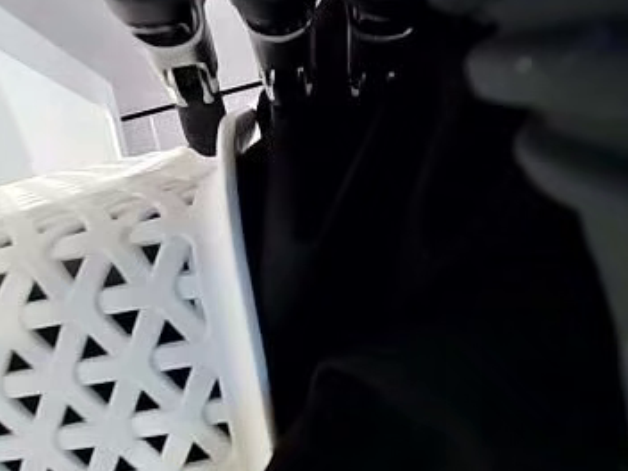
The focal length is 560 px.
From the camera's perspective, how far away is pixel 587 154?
6.7cm

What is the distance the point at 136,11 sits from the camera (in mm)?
99

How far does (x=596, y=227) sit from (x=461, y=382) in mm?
34

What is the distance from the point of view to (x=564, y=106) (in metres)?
0.064

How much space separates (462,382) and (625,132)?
47 mm

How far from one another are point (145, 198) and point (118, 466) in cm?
6.3

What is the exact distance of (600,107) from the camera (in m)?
0.061

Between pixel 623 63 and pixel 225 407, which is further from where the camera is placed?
pixel 225 407

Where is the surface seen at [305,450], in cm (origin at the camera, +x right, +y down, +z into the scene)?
(-0.1, 3.6, 9.5)

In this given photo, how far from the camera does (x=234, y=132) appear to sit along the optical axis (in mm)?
118

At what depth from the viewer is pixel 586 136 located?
0.215 feet

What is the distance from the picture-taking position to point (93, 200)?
13.5 centimetres

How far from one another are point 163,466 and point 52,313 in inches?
1.69

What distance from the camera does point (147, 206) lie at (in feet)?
0.409

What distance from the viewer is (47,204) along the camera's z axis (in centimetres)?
13.7

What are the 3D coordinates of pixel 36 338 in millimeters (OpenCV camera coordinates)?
(-62, 23, 130)

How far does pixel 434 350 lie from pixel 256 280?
0.128ft

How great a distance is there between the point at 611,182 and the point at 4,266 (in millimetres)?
123

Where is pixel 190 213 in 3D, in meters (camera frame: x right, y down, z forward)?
(-0.025, -0.005, 0.117)
